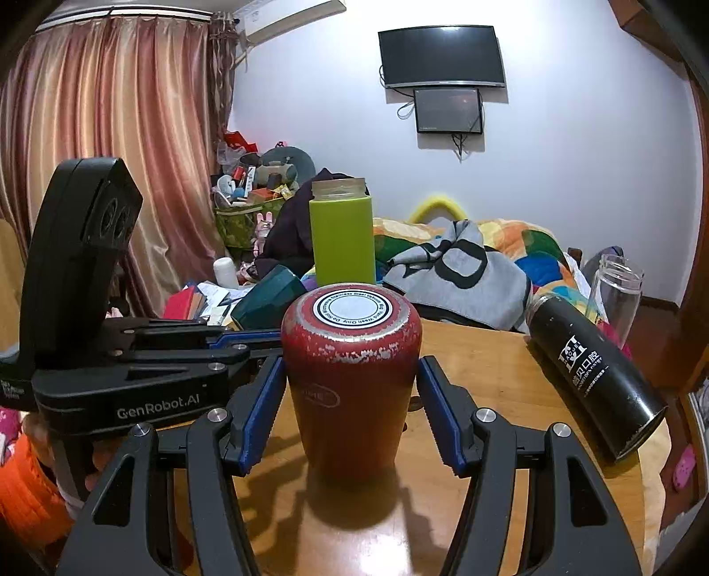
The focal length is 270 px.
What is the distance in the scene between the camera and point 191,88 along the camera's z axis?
1.38 m

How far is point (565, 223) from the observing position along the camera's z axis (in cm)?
129.0

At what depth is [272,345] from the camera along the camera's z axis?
0.459 feet

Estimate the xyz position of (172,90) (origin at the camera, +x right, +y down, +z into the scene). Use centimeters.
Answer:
(-122.9, -142.9, 120.3)

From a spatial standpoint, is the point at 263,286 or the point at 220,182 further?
the point at 220,182

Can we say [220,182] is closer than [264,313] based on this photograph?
No

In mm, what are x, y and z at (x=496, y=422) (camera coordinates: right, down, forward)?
(46, 39, 69)

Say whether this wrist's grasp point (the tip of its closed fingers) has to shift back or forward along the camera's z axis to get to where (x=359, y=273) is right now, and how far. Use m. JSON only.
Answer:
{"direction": "forward", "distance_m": 0.140}

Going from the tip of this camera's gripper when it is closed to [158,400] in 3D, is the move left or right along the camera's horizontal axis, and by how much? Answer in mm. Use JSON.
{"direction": "left", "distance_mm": 65}

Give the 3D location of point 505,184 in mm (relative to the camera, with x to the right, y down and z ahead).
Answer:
(968, -676, 1387)

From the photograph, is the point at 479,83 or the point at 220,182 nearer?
the point at 479,83

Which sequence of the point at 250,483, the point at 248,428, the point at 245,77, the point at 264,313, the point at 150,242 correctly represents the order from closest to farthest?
the point at 248,428, the point at 250,483, the point at 264,313, the point at 150,242, the point at 245,77

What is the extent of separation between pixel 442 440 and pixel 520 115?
182.0 centimetres

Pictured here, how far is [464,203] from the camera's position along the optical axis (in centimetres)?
157.1

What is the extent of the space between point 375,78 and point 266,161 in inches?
40.35

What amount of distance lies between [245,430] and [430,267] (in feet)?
1.87

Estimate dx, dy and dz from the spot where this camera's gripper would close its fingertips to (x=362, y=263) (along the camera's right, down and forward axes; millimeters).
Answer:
(13, -66, 138)

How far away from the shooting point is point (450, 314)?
0.43m

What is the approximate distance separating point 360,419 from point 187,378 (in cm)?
6.9

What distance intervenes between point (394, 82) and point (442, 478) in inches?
73.20

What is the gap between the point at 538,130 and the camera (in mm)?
1111

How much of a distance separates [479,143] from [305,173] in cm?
119.0

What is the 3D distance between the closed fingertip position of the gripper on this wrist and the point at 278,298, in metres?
0.21

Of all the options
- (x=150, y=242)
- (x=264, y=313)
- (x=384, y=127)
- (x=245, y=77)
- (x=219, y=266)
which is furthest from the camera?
(x=245, y=77)

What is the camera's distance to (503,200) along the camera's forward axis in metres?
1.44

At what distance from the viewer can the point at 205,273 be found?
179.8 cm

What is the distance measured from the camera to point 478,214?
5.111ft
